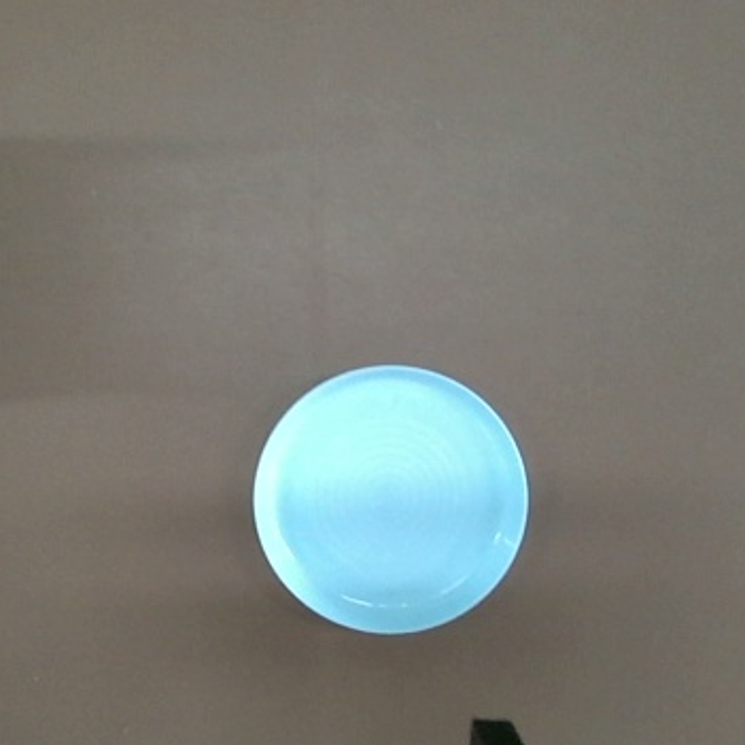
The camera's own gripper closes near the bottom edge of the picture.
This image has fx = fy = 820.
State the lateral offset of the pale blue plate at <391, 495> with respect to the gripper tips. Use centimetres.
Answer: right 8.4 centimetres
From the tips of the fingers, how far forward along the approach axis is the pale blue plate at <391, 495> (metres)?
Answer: about 0.406 metres
